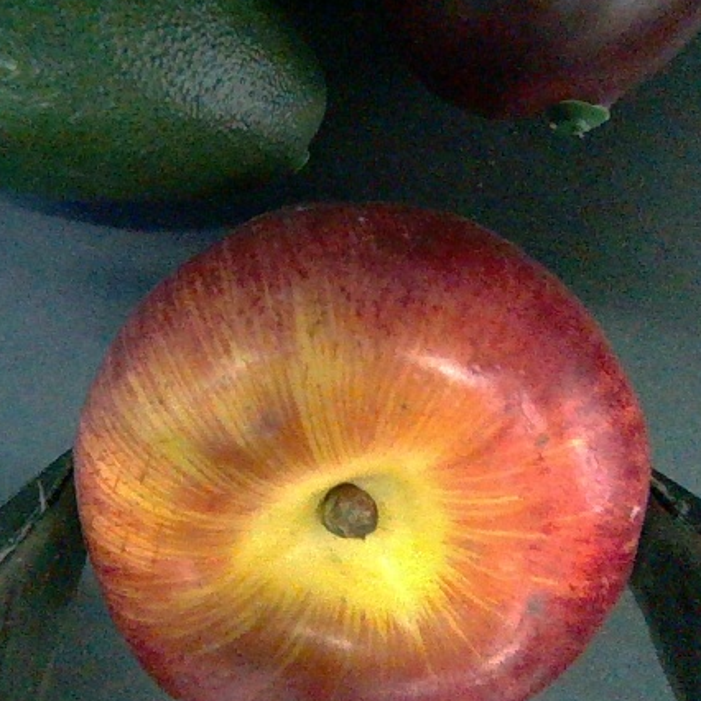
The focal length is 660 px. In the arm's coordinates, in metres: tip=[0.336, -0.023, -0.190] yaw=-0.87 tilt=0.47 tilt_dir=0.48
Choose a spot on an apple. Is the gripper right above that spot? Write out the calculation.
Apple: at (354, 471)
Spot straight below the gripper: (348, 475)
Error right in the picture ~ -0.004 m
Error up in the picture ~ 0.009 m
Picture right, in the arm's axes = (cos(yaw), sin(yaw)) = (cos(-0.87), sin(-0.87)) = (0.645, -0.764)
Picture up, in the arm's axes = (-sin(yaw), cos(yaw)) = (0.764, 0.645)
Move = error right * picture right + error up * picture up = -0.004 * (0.645, -0.764) + 0.009 * (0.764, 0.645) = (0.004, 0.009) m
Target = tip + move = (0.336, -0.023) + (0.004, 0.009) = (0.340, -0.014) m
Distance to move = sqrt(0.004**2 + 0.009**2) = 0.010 m
Lined up (within 0.02 m)? 0.010 < 0.02, so yes
